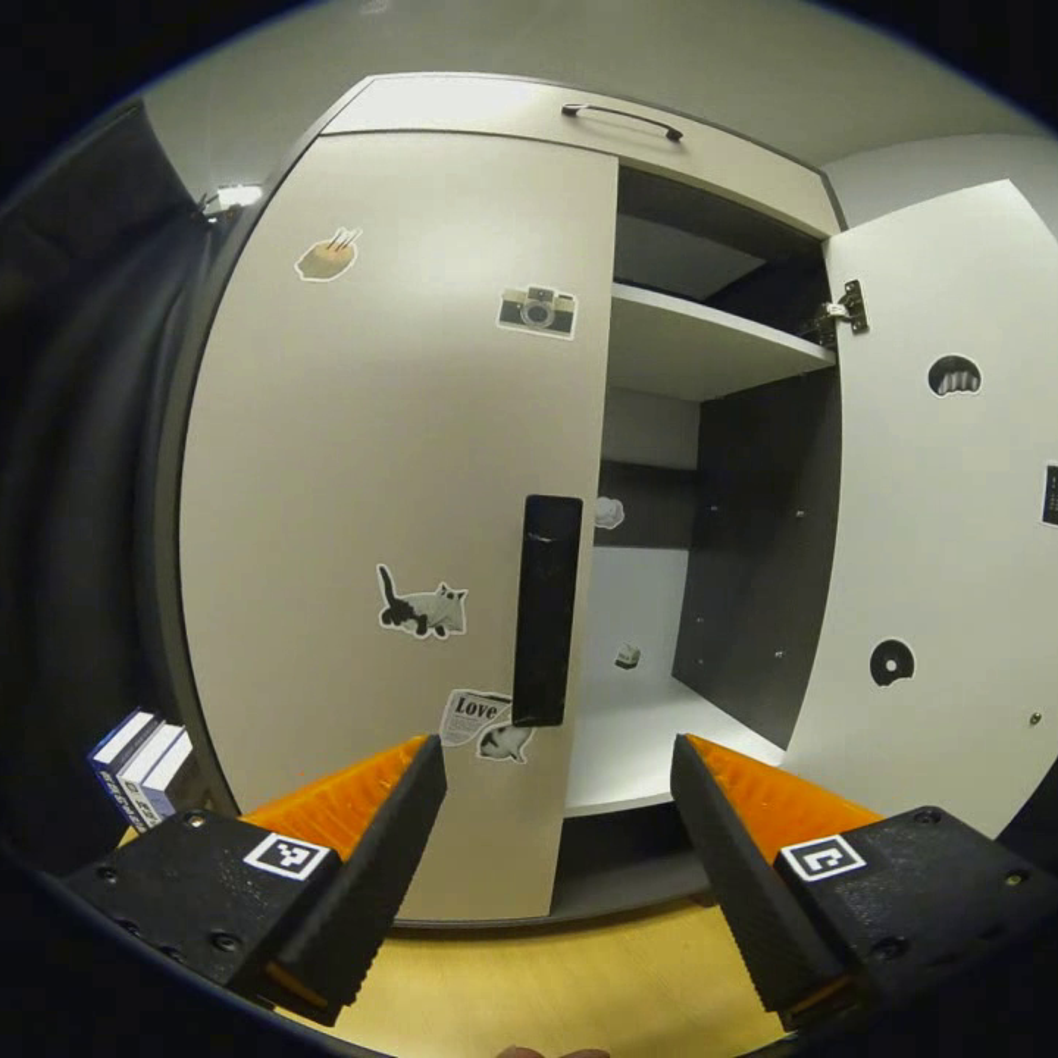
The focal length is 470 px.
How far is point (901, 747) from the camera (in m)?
0.270
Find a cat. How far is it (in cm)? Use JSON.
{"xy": [500, 747], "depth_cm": 28.0}
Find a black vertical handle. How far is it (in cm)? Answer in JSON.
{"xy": [553, 512], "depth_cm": 23.1}
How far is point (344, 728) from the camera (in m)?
0.249
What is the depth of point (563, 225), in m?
0.255
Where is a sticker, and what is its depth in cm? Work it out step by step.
Pixel: (428, 612)
Edges: (380, 595), (465, 620)
Size in pixels = √((465 - 380)² + (620 - 595)²) = 89 px
Physical size ≈ 5.1 cm
Distance from the camera = focal length × physical size / size in pixels = 470 × 5.1 / 89 = 26.9 cm
